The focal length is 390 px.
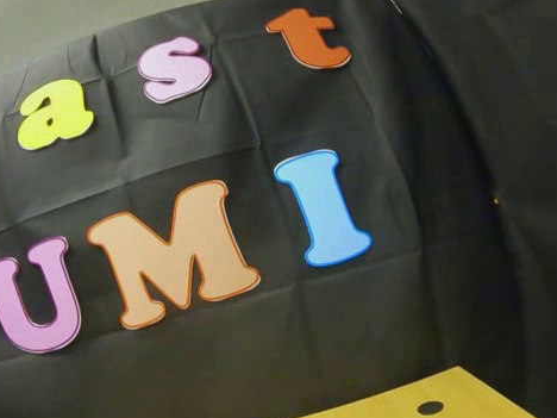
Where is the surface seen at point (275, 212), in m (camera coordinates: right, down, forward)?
(-0.006, 0.008, 0.939)

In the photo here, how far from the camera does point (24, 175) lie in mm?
923

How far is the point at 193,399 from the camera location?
2.691 feet

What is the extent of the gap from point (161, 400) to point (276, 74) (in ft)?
3.338

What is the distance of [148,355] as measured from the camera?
835mm

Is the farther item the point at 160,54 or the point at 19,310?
the point at 160,54

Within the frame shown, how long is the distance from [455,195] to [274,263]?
0.540m

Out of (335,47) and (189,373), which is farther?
(335,47)

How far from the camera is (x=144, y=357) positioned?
2.732ft

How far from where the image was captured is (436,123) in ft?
3.469

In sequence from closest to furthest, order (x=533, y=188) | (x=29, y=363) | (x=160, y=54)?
(x=29, y=363)
(x=533, y=188)
(x=160, y=54)

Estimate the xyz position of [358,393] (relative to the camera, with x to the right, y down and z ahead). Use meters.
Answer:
(0.215, 0.498, 0.858)

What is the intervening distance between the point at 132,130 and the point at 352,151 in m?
0.564

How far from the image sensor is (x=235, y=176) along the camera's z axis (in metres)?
0.954

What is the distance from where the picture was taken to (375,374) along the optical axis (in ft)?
2.864

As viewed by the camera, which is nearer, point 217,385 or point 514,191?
point 217,385

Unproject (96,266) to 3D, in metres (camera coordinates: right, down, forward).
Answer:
(-0.437, 0.138, 0.874)

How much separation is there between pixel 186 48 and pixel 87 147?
432 millimetres

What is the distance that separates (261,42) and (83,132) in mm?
571

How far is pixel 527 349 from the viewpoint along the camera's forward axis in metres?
0.938

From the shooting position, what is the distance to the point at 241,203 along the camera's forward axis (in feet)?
3.078

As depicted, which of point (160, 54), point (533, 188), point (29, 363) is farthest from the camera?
point (160, 54)

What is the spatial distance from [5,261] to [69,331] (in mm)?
291
